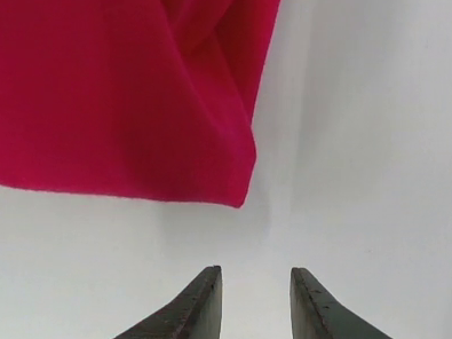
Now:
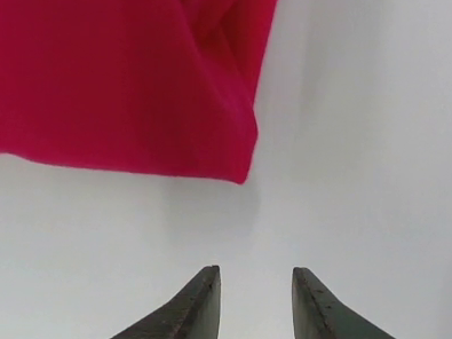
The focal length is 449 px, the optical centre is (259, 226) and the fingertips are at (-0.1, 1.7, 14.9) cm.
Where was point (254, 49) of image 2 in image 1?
[253, 59]
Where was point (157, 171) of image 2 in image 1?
[145, 195]
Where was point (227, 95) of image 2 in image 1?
[219, 112]
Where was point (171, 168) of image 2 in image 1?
[160, 192]
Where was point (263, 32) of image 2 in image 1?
[264, 39]
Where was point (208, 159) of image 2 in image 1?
[202, 182]
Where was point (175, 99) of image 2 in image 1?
[160, 122]
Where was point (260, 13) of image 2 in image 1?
[259, 19]
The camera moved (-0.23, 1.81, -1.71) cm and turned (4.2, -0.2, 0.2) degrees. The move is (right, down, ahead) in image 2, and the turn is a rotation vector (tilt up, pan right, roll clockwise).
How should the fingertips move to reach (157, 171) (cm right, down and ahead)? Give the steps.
Same point in image 1: (145, 195)
Lens distortion: small
Without the rotation = (145, 195) rotated by (-4.2, 0.2, -0.2) degrees = (147, 228)
Disparity in y = 228 - 171 = 57 px
Pixels from centre = 228 - 226 = 2 px
Depth = (focal length × move down - pixels from centre × move ahead) / disparity = (449 × 1.81 - 2 × (-1.71)) / 57 = (812.69 - (-3.42)) / 57 = 816.11 / 57 = 14.3 cm
Right of the camera = (x - centre x) × depth / focal length = (157 - 259) × 14.3 / 449 = -3.2 cm
Down from the camera = (y - centre y) × depth / focal length = (171 - 226) × 14.3 / 449 = -1.8 cm
From the fingertips = (right, down, depth) - fingertips = (-3.2, -1.8, 14.3) - (-0.1, 1.7, 14.9) = (-3.1, -3.5, -0.6) cm
Would closing now pinch that exact spot? no
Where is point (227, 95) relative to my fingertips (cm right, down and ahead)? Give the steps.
Same point in image 1: (219, 112)
Lens distortion: small
Without the rotation = (219, 112) rotated by (-4.2, 0.2, -0.2) degrees = (221, 147)
Disparity in y = 147 - 95 = 52 px
Pixels from centre = 147 - 226 = -79 px
Depth = (focal length × move down - pixels from centre × move ahead) / disparity = (449 × 1.81 - (-79) × (-1.71)) / 52 = (812.69 - 135.09) / 52 = 677.6 / 52 = 13.0 cm
Right of the camera = (x - centre x) × depth / focal length = (227 - 259) × 13.0 / 449 = -0.9 cm
Down from the camera = (y - centre y) × depth / focal length = (95 - 226) × 13.0 / 449 = -3.8 cm
From the fingertips = (right, down, depth) - fingertips = (-0.9, -3.8, 13.0) - (-0.1, 1.7, 14.9) = (-0.8, -5.5, -1.9) cm
Would closing now pinch that exact spot? no
